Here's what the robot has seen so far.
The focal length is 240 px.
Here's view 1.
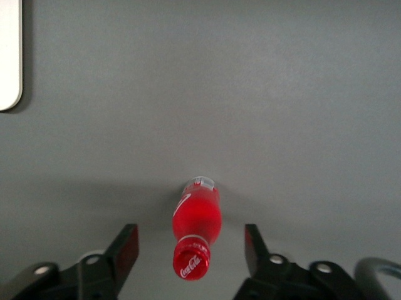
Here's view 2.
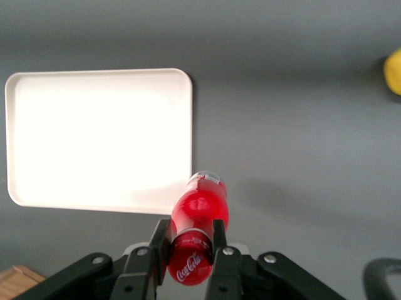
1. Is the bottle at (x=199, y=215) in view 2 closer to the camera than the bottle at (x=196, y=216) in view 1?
Yes.
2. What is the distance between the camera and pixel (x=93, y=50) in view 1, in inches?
13.3 inches.
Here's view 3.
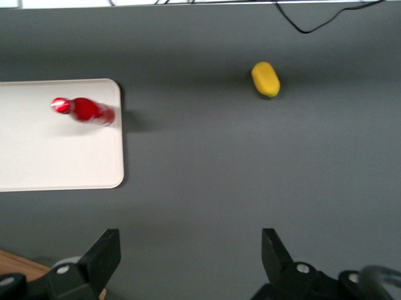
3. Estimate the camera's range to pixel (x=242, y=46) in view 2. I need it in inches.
16.7 inches.
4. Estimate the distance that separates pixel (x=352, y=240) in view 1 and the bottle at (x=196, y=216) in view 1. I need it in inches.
11.0 inches.
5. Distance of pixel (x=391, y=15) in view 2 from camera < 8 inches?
No.
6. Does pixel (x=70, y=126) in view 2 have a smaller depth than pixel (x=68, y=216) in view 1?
No.
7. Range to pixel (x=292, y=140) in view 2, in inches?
16.6 inches.
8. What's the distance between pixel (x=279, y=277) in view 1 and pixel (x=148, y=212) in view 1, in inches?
11.6 inches.
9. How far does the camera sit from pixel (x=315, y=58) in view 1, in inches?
13.1 inches.
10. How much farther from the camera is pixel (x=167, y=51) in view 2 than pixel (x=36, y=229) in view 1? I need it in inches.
3.0 inches.
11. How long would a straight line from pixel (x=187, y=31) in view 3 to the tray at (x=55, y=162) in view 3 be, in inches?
18.0 inches.
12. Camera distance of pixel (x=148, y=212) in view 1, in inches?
14.1 inches.
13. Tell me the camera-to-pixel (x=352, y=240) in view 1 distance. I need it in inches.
14.1 inches.
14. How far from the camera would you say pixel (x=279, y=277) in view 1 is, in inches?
3.5 inches.
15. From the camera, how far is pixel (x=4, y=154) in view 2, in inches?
19.4 inches.
